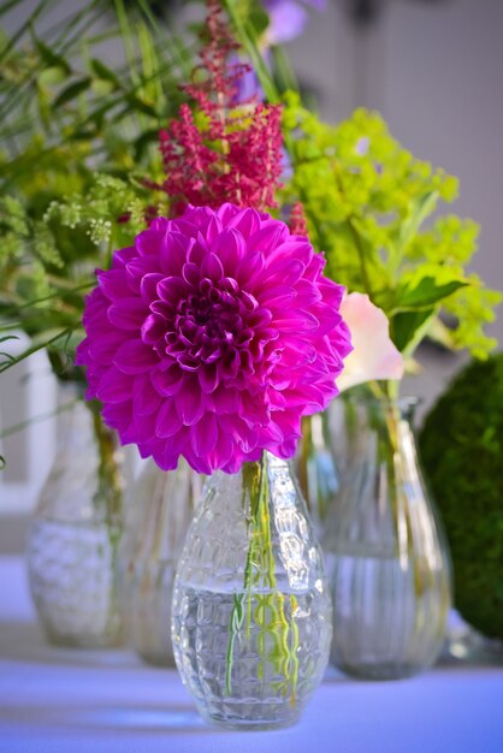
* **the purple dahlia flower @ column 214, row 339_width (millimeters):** 113
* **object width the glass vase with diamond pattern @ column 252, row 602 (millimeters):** 72
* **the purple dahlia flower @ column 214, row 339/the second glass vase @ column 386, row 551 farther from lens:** second glass vase
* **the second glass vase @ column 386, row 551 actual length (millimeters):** 149
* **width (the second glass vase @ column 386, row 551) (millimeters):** 64
